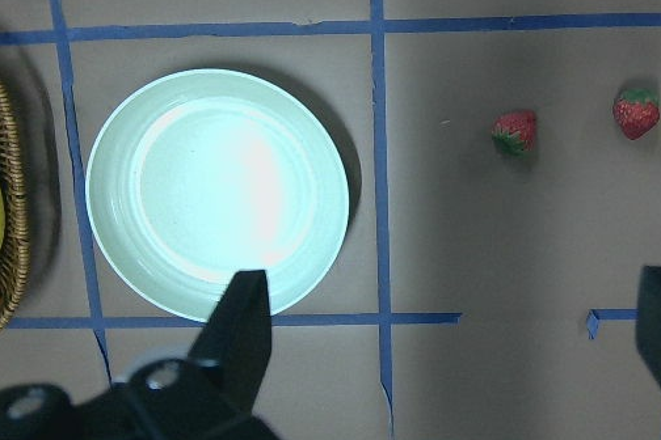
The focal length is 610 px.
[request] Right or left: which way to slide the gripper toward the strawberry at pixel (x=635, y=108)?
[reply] Right
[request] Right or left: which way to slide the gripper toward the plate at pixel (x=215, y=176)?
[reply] Left
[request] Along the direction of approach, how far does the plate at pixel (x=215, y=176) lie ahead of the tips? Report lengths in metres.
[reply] 0.305 m
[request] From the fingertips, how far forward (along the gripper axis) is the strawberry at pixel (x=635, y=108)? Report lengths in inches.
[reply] 11.3 in
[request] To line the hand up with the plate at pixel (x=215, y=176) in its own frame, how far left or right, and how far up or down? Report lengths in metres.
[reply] Left by 0.167 m and down by 0.056 m
